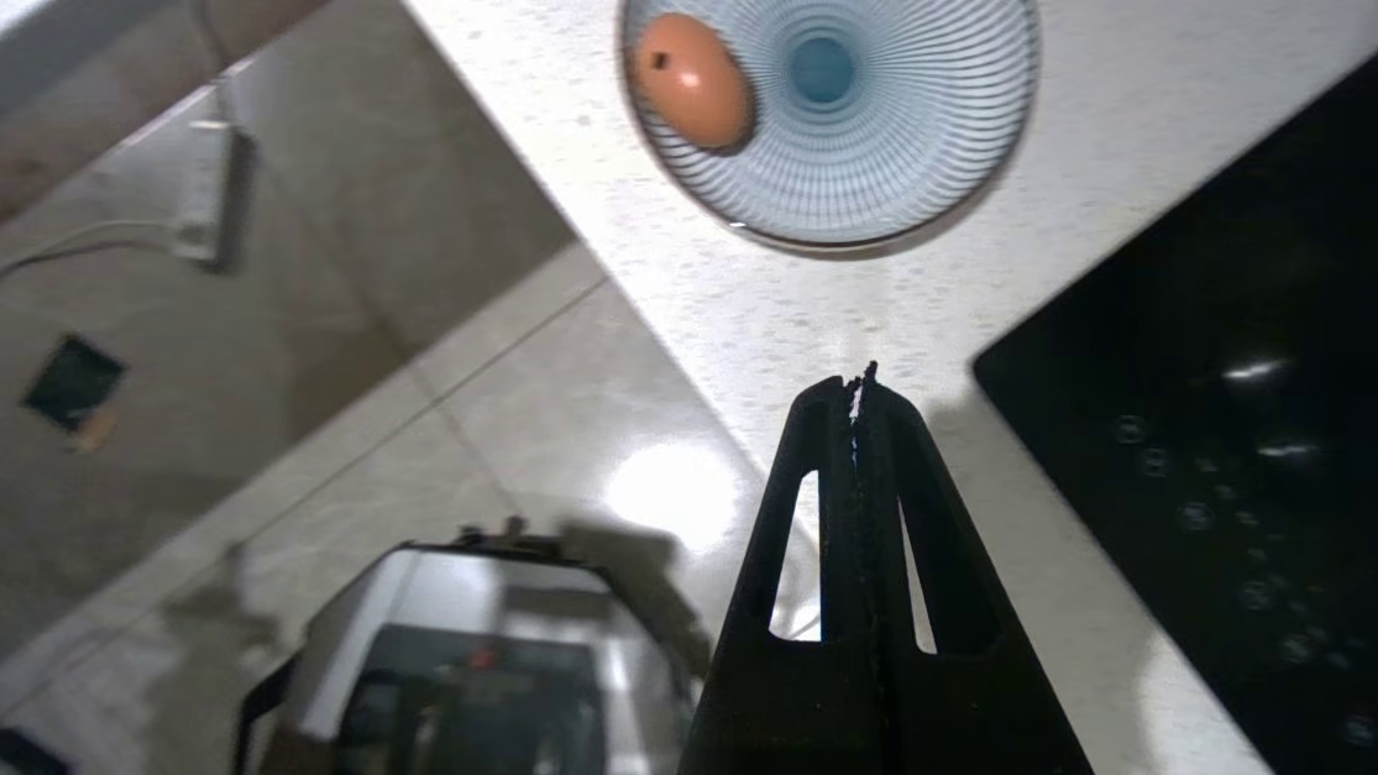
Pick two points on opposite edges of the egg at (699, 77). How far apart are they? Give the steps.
True size ~ 3.8 cm
Edges: (657, 112), (729, 54)
Apparent size = sqrt((729 - 657)**2 + (112 - 54)**2) = 92 px
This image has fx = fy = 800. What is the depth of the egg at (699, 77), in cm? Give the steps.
Distance = focal length * true size / apparent size = 800 * 3.8 / 92 = 33.0 cm
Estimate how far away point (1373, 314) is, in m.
0.37
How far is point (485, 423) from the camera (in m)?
1.21
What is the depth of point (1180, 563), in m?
0.37
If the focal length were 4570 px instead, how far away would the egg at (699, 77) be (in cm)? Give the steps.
Distance = focal length * true size / apparent size = 4570 * 3.8 / 92 = 188.8 cm
